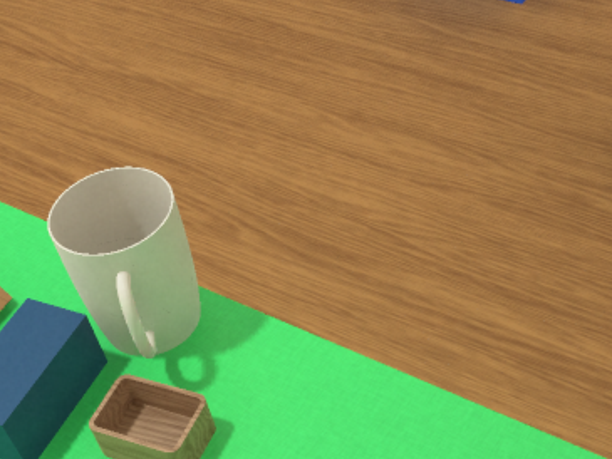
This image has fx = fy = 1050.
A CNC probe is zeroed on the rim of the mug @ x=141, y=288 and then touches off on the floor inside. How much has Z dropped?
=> Around 4.7 inches.
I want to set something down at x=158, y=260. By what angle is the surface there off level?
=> Around 89 deg.
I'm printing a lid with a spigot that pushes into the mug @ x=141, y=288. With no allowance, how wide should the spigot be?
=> Around 3.6 inches.
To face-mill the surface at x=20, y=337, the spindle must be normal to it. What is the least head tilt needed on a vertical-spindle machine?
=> Around 0 deg.
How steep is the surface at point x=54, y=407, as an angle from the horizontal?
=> Around 90 deg.
